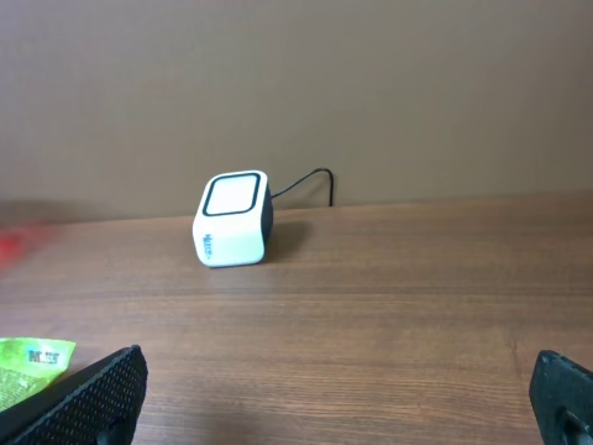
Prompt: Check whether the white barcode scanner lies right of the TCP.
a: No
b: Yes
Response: a

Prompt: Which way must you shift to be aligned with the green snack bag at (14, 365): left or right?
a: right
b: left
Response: b

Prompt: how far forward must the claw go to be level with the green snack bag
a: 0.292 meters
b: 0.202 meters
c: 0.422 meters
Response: b

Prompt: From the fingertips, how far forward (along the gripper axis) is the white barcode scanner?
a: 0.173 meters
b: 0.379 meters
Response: b

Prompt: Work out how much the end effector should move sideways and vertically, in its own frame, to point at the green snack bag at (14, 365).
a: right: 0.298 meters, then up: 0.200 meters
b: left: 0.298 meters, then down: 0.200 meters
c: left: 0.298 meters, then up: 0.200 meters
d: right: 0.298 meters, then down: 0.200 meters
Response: b

